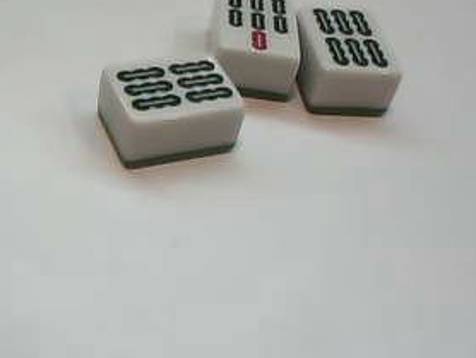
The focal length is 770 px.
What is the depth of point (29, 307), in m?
0.23
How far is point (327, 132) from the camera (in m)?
0.31
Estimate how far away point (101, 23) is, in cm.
34.6
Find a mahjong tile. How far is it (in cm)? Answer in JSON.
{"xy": [173, 108], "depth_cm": 27.1}
